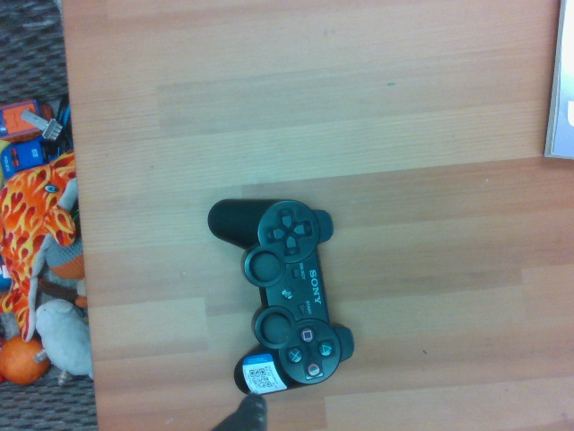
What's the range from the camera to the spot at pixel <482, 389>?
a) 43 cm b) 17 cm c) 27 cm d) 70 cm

a

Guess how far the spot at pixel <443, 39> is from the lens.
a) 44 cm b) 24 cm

a

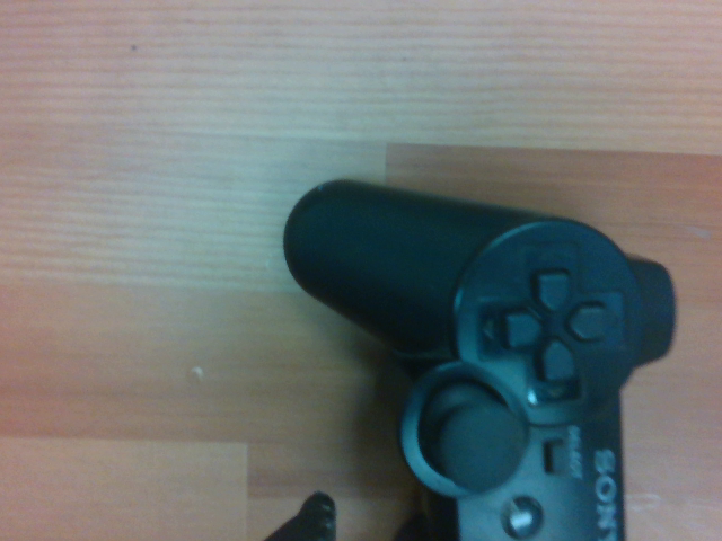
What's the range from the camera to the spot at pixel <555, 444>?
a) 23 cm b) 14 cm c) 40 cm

b

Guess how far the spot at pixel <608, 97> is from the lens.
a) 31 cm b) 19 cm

b

